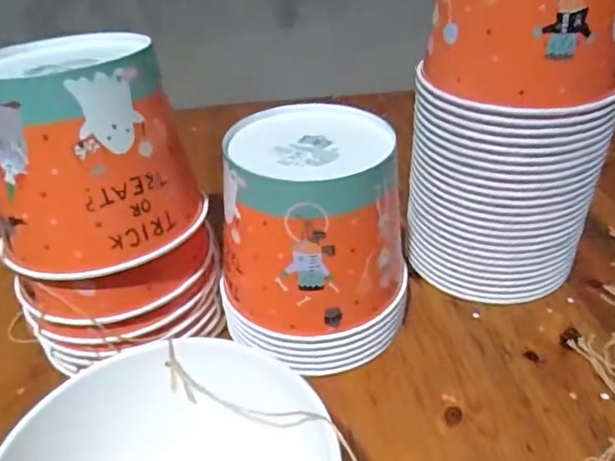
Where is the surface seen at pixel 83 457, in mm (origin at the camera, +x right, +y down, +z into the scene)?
(-120, 121, 295)

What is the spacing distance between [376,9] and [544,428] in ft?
2.202

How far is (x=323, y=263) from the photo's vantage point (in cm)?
40.1

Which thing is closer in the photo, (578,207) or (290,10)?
(578,207)

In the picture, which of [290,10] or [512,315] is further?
[290,10]

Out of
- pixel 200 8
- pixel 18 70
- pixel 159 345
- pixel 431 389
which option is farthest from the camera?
pixel 200 8

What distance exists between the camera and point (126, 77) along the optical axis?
1.196 ft

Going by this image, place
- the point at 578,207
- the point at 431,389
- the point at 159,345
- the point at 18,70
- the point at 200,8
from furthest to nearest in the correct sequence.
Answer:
the point at 200,8
the point at 578,207
the point at 431,389
the point at 18,70
the point at 159,345

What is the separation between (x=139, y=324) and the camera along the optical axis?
17.11 inches

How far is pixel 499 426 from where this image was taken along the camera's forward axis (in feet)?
1.341

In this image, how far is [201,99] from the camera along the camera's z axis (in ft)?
3.068

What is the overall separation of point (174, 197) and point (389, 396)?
227mm

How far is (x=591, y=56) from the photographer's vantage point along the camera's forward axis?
1.291 ft

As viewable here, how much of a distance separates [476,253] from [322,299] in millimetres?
183

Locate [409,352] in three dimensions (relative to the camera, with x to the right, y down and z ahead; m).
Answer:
(0.087, 0.104, 0.467)

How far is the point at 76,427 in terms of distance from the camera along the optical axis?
0.959 ft

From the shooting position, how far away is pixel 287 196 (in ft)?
1.232

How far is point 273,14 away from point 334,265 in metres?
0.612

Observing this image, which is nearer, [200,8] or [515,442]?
[515,442]

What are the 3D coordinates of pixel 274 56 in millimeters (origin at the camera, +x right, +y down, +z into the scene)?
(-55, -288, 915)

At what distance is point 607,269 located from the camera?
1.773 feet

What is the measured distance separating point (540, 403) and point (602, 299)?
14.3 centimetres

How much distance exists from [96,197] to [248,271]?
122 millimetres
